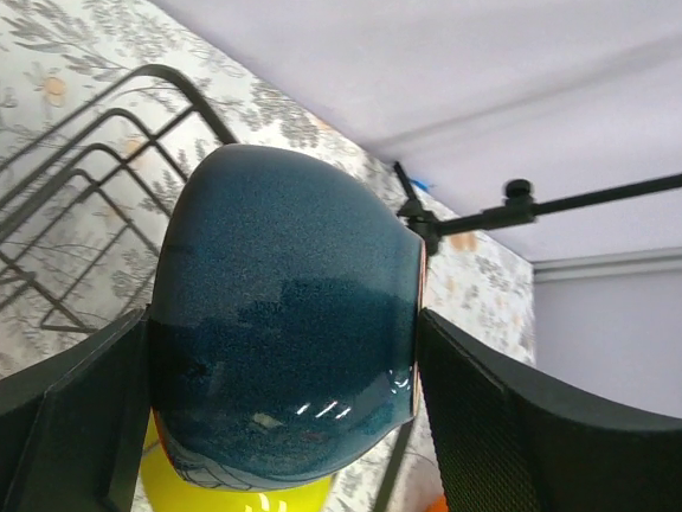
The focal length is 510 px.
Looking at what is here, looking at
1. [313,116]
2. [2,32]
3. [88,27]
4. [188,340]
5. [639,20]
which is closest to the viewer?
[188,340]

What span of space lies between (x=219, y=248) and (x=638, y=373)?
2.640 ft

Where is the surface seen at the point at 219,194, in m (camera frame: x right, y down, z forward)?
(-0.035, -0.017, 0.143)

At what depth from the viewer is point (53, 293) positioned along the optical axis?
0.266 m

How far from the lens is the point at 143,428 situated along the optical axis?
12.5cm

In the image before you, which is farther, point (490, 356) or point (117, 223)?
point (117, 223)

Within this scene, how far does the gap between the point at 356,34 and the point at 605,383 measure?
0.675 meters

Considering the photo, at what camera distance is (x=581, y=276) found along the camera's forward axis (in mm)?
848

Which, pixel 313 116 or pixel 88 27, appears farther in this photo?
pixel 313 116

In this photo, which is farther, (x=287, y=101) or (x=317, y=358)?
(x=287, y=101)

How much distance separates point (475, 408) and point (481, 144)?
1.454 feet

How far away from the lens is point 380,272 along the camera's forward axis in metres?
0.147

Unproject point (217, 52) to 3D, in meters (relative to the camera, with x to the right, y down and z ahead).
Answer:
(-0.095, -0.156, 0.380)

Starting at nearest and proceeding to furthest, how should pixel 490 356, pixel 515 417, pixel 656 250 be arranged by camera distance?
1. pixel 515 417
2. pixel 490 356
3. pixel 656 250

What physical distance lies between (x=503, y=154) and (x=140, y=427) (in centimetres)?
47.9

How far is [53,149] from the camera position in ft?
0.901

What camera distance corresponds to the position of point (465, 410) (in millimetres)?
107

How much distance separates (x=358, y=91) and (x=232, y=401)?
35.3 centimetres

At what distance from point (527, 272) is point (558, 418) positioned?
0.795 m

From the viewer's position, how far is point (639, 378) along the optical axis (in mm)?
773

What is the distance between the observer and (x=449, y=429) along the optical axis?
0.385ft

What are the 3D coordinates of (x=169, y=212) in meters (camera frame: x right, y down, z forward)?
(-0.115, -0.029, 0.331)

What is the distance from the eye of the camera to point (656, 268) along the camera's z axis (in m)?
0.782
